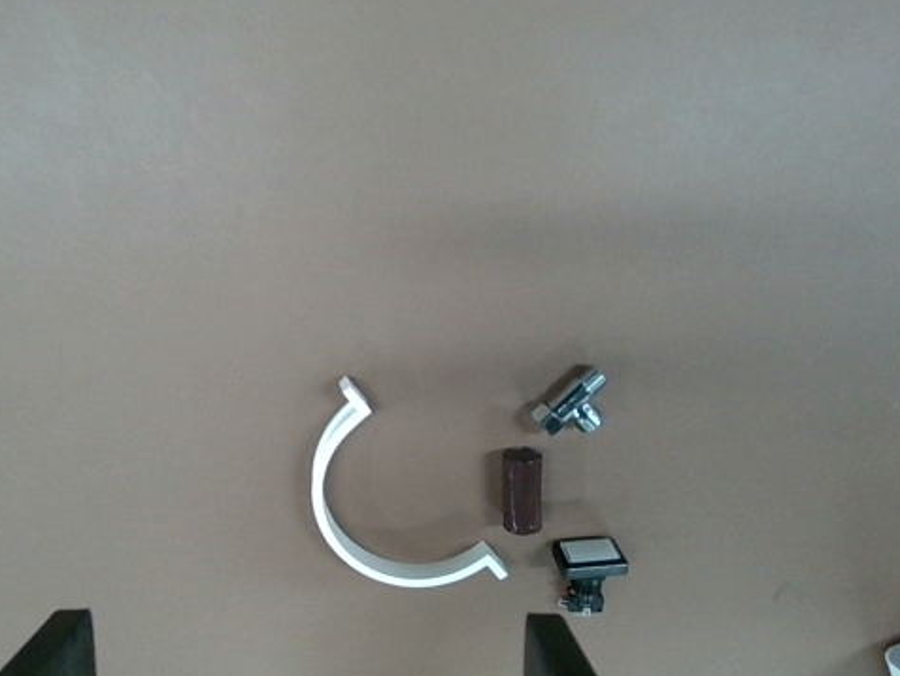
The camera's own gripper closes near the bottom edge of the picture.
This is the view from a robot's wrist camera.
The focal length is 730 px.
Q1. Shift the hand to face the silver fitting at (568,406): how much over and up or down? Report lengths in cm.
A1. Right: 16.7cm and up: 0.8cm.

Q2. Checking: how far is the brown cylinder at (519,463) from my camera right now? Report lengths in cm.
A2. 54.7cm.

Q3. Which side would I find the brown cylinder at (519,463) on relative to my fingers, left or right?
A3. Right.

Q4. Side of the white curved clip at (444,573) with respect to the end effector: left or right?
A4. Right.

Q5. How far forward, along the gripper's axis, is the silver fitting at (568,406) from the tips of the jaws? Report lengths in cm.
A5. 37.6cm.

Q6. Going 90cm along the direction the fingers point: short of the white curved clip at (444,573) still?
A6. No.

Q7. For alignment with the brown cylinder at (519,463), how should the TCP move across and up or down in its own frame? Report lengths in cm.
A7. Right: 13.3cm and down: 3.5cm.

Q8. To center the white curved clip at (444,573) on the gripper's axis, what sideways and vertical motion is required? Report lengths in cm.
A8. Right: 8.0cm and down: 12.6cm.

